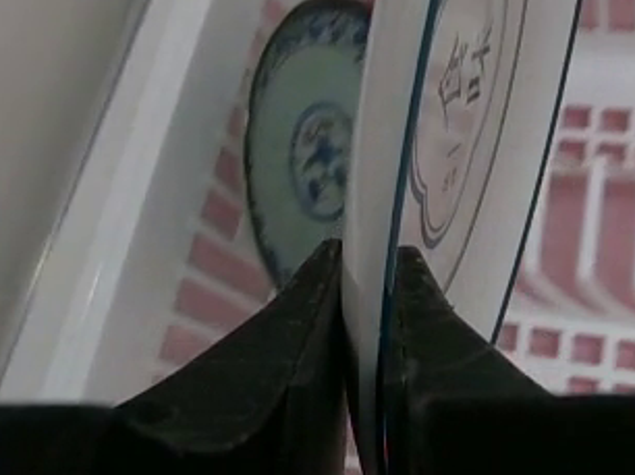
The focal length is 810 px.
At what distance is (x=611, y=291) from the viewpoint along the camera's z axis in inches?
13.82

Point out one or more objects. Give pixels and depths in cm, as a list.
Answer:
- green plate (310, 140): 35.0 cm
- white plate (486, 15): 17.3 cm

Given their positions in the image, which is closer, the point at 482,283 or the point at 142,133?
the point at 482,283

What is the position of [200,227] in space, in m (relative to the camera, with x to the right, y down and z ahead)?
(-0.049, -0.005, 0.350)

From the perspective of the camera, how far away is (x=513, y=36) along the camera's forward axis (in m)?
0.195

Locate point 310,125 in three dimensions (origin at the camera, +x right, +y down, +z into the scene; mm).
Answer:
(-3, -49, 349)

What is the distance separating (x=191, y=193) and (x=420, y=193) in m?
0.189

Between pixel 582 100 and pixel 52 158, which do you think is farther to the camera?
pixel 52 158

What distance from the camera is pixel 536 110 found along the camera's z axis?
231 mm

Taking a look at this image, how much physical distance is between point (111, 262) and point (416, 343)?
233 millimetres

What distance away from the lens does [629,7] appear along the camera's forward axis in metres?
0.370

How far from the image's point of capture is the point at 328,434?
0.319 ft

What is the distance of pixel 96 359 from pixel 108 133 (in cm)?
25.6

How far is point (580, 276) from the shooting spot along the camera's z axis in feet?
1.168

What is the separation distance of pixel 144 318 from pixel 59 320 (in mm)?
31

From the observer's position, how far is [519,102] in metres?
0.219

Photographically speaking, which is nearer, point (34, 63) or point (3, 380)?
point (3, 380)

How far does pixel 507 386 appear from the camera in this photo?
3.19 inches
